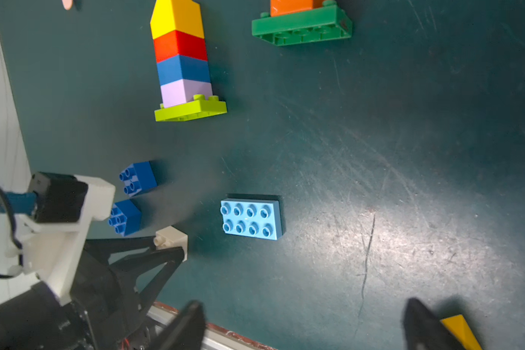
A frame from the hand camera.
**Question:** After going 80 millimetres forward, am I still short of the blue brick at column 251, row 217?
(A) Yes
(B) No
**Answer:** A

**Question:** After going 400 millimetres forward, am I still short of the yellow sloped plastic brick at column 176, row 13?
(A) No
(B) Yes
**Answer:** A

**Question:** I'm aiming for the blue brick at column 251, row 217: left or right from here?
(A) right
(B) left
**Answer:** B

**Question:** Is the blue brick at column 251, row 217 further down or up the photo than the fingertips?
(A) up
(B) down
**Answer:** A

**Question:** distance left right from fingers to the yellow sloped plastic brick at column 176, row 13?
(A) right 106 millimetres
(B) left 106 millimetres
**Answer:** B

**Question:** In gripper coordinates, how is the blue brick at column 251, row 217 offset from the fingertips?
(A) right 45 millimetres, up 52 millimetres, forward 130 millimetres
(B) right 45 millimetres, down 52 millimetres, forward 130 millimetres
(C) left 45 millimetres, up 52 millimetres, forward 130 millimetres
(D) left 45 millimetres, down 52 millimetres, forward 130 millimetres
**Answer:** D

